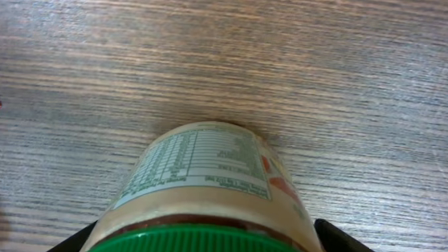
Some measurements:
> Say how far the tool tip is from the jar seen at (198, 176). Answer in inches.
1.4
